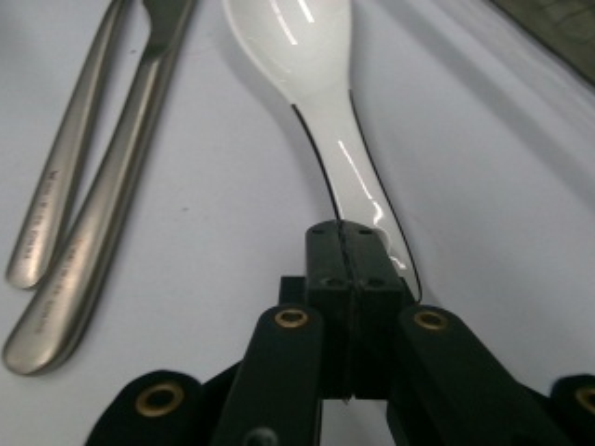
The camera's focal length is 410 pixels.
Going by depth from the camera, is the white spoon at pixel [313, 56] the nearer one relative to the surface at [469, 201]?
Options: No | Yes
No

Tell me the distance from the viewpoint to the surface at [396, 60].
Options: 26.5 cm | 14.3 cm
14.3 cm

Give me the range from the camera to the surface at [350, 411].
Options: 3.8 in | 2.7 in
3.8 in

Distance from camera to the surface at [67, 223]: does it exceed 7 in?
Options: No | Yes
No

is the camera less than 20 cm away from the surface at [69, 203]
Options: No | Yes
Yes

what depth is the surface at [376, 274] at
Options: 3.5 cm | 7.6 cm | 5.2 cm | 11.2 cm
7.6 cm

